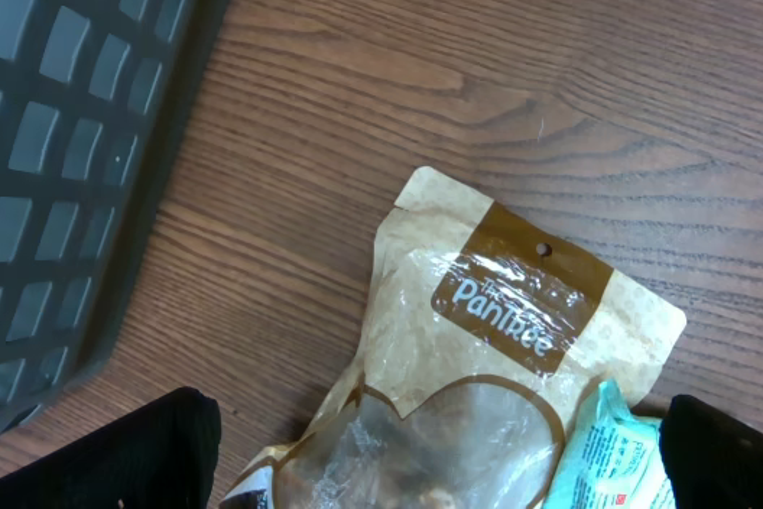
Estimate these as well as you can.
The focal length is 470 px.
### Suppose the left side of the image were blacked out. Would the teal packet at (611, 475) be hidden?
no

### Hand placement for shoving the teal packet at (611, 475) away from the gripper: right or left side of it, from the camera's view?
left

